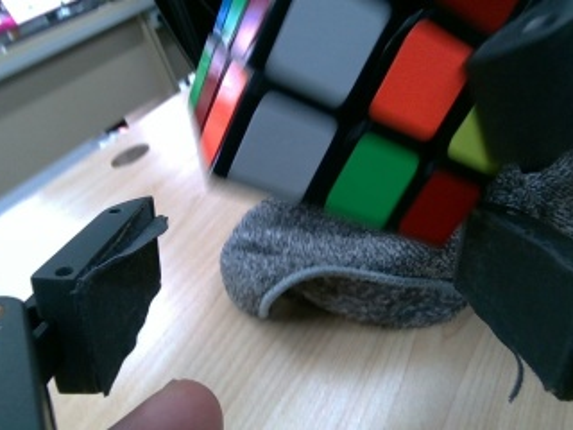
Please report the distance between the lens and point [194, 138]. [centimetres] Number only.
43.7

What's the spatial distance between the grey sock seen at [391, 260] and point [22, 210] (centimetres)? Number only.
42.2

The grey sock seen at [391, 260] — depth (centimetres)? Number only.
17.0

Now determine: point [22, 210] or point [382, 27], which is farther from the camera?
point [22, 210]

Checking: how far is point [509, 368] from my camera right now (centimetres)? Number only.
16.2

Camera-to-point [425, 314] range (centimetres)? Number only.
18.4

